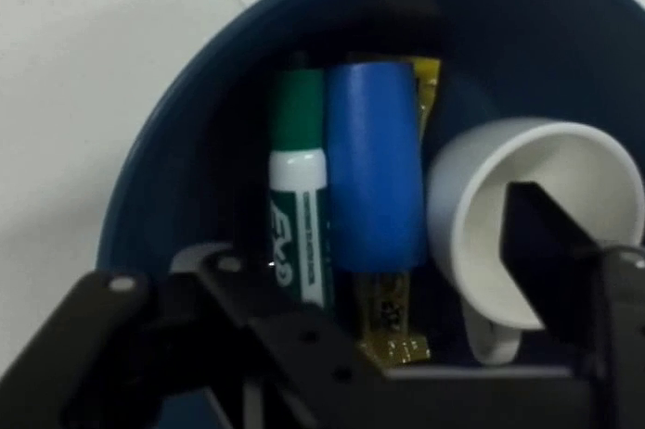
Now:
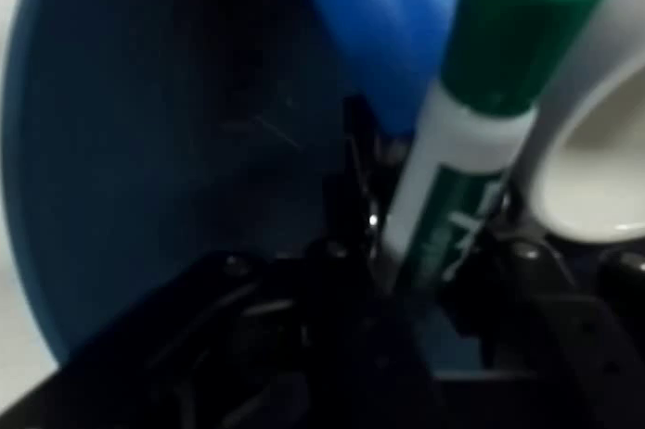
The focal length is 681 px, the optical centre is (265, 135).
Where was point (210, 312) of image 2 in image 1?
on the gripper
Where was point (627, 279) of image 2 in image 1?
on the gripper
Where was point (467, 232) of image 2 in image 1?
on the gripper
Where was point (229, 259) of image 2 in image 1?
on the gripper
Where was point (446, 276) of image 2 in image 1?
on the gripper
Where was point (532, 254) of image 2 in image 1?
on the gripper
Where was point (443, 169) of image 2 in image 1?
on the gripper
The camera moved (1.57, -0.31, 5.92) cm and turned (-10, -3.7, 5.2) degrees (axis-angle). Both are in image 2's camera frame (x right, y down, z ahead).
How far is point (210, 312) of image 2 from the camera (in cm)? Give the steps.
Match in image 1: it moves with the camera, so can't triangulate
Estimated depth: about 10.8 cm
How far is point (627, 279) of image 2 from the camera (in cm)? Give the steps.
Match in image 1: it moves with the camera, so can't triangulate
Estimated depth: about 11.6 cm
